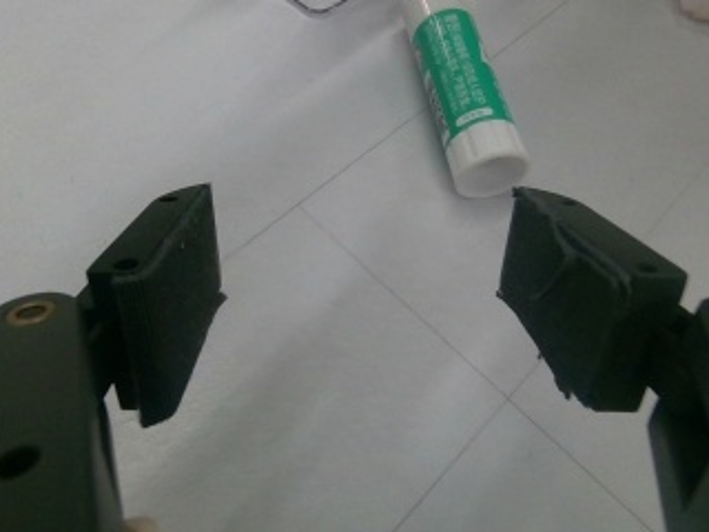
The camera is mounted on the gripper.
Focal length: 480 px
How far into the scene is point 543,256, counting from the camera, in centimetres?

9.6

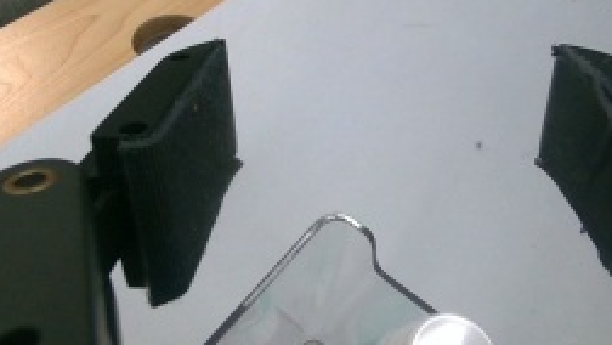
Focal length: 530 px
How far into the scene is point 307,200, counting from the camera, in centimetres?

26.3

